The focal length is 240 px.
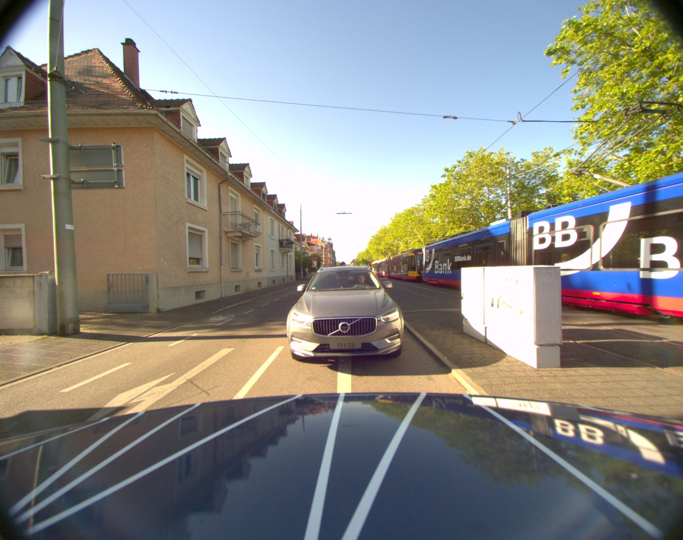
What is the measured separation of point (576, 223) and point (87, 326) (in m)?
15.1

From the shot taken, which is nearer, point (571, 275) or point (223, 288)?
point (571, 275)

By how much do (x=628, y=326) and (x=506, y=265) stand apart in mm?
4304

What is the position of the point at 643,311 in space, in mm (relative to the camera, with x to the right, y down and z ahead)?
(7074, 910, 5641)

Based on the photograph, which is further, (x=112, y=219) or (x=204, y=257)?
(x=204, y=257)

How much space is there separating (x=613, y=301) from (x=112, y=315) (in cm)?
1562

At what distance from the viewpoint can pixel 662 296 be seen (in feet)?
17.0

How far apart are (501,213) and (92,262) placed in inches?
1525

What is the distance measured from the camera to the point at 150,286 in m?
8.98

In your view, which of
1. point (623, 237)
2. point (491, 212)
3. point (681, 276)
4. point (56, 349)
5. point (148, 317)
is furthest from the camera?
point (491, 212)

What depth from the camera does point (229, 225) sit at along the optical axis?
588 inches

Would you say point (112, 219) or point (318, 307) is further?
point (112, 219)

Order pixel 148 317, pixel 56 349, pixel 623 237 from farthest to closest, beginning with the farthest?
pixel 148 317 > pixel 623 237 > pixel 56 349

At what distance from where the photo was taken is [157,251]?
30.6ft

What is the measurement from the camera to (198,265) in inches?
488

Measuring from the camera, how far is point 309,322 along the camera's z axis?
356 cm

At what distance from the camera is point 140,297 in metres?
9.06

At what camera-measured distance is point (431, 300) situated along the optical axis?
11.3 metres

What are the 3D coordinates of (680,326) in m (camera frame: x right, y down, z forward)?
(7.06, 1.11, 5.01)

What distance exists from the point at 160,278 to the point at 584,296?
1425 centimetres

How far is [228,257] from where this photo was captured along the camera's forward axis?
49.0 feet

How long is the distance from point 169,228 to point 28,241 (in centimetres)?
498

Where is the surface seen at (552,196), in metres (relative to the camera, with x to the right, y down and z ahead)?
(20.78, -7.55, 23.78)
